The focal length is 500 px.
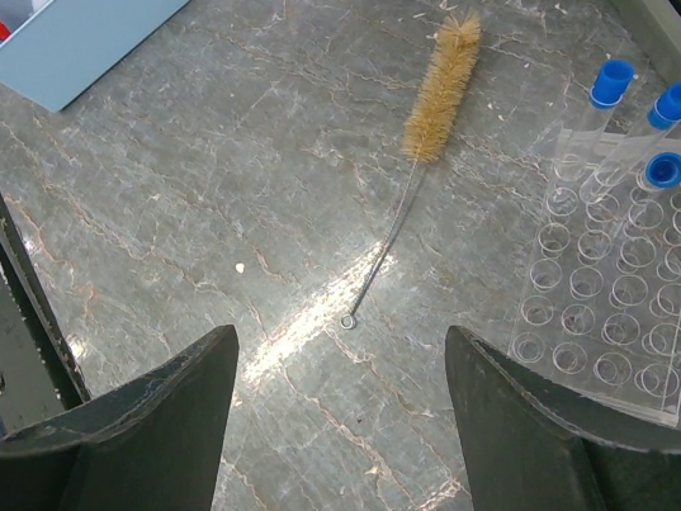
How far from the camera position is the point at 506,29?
0.32 metres

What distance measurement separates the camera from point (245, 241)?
0.34 meters

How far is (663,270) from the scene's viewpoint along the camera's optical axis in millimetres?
227

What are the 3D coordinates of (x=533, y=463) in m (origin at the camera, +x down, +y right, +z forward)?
(0.035, 0.032, 0.081)

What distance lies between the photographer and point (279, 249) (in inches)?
13.14

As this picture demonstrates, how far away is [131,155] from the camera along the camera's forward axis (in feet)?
1.31

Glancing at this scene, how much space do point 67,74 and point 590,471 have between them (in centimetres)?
47.0

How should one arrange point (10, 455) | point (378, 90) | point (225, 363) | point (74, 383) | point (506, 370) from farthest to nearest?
point (74, 383)
point (378, 90)
point (225, 363)
point (506, 370)
point (10, 455)

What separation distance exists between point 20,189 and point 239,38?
0.766 ft

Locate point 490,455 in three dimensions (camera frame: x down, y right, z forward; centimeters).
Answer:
(4.3, 3.2, 10.5)

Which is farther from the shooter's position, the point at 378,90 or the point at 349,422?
the point at 378,90

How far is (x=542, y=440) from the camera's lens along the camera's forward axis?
77 mm

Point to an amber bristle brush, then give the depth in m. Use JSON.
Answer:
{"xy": [444, 89], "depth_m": 0.302}

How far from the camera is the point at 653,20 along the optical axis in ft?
0.76

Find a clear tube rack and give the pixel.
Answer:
[615, 292]

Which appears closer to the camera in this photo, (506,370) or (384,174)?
(506,370)

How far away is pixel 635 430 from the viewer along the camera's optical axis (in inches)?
2.84

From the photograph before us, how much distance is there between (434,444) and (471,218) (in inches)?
5.18

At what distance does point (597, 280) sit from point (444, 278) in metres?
0.08
